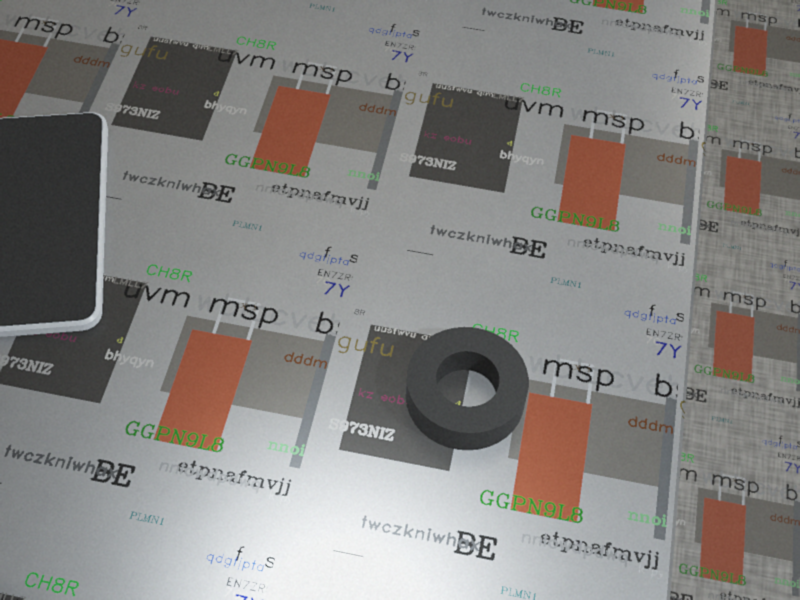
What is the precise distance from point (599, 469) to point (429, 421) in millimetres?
89

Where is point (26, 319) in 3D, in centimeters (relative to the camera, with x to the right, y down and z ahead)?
(-19.5, 1.0, 63.2)

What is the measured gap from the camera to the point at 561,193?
69.9 cm

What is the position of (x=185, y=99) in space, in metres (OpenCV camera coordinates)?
(-0.130, -0.121, 0.732)

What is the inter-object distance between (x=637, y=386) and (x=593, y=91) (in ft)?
0.684

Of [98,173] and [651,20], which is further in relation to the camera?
[651,20]

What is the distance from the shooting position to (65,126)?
70.7 cm

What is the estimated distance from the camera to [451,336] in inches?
24.42

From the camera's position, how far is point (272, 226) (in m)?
0.680

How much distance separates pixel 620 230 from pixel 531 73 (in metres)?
0.129

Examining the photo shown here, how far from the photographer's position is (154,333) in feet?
2.096

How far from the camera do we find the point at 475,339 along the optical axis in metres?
0.620

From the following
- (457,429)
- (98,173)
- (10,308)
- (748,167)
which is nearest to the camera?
(457,429)

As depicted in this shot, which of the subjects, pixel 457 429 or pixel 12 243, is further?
pixel 12 243

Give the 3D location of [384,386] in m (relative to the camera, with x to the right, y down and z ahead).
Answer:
(-0.008, 0.045, 0.625)

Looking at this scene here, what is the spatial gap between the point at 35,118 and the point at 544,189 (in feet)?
0.987

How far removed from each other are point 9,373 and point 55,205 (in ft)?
0.342

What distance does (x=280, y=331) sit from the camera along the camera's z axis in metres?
0.642

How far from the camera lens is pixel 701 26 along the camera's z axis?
0.778m

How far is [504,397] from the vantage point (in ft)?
1.972

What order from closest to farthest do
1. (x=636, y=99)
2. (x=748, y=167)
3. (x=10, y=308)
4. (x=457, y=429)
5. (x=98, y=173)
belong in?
(x=457, y=429), (x=10, y=308), (x=98, y=173), (x=636, y=99), (x=748, y=167)

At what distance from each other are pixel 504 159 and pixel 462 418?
0.612 feet
